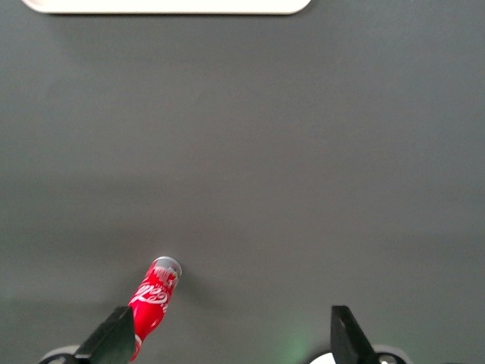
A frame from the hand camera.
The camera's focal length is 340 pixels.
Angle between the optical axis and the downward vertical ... 18°
